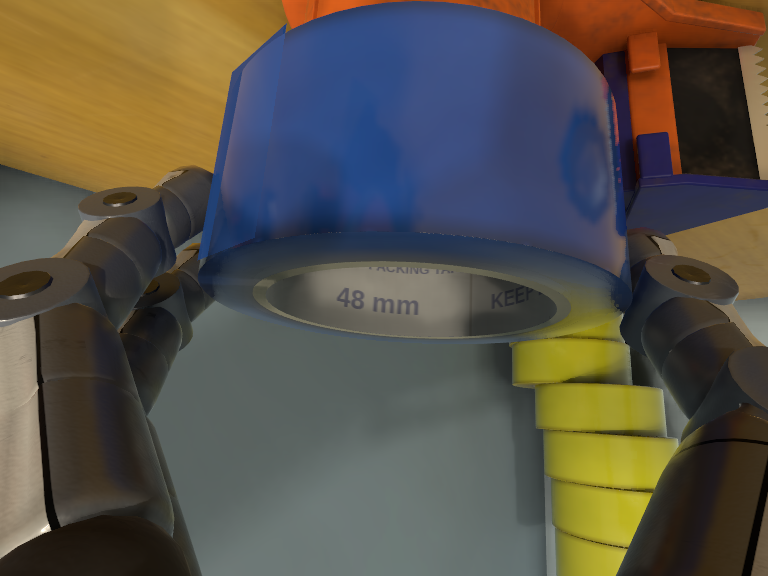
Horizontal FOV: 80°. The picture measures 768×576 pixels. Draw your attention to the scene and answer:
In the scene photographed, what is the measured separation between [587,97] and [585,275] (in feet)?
0.121

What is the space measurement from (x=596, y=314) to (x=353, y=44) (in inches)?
3.31

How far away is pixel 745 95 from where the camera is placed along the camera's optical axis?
0.153 m

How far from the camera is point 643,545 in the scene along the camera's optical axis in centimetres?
5.7

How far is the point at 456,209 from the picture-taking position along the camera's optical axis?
0.075 m

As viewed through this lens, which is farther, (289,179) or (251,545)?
(251,545)

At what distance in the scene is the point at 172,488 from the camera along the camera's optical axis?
7.6cm

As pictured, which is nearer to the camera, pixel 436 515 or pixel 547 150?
pixel 547 150

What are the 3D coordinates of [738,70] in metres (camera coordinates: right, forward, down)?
(0.120, 0.156, -0.074)

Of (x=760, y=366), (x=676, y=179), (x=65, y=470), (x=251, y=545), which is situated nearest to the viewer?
(x=65, y=470)

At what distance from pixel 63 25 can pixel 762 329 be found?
0.604 metres

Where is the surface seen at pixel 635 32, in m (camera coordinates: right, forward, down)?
(0.085, 0.156, -0.086)

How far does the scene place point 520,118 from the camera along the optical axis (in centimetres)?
8.3

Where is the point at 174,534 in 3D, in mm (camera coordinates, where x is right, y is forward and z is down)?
(-30, 66, 36)

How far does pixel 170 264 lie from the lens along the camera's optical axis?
0.349 feet

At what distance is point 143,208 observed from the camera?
0.315 ft

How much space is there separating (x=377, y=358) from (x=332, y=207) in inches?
15.64

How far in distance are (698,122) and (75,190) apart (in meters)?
0.359

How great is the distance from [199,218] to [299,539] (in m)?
0.353

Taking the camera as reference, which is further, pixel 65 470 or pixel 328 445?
pixel 328 445

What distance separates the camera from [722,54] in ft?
0.518

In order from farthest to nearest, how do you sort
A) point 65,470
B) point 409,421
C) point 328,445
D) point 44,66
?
point 409,421
point 328,445
point 44,66
point 65,470

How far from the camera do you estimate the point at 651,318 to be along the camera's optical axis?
9.8 cm
